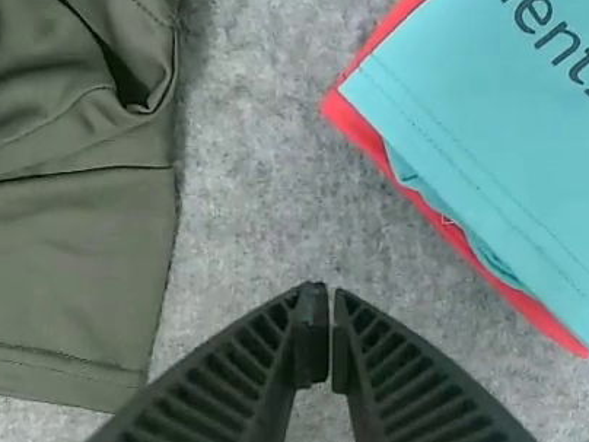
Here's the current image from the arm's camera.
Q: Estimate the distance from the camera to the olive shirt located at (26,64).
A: Approximately 25.4cm.
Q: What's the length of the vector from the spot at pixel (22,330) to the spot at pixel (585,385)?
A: Approximately 23.5cm.
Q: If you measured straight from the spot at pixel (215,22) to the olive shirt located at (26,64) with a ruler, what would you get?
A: Approximately 7.0cm.
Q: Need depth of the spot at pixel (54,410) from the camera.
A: Approximately 28.2cm.
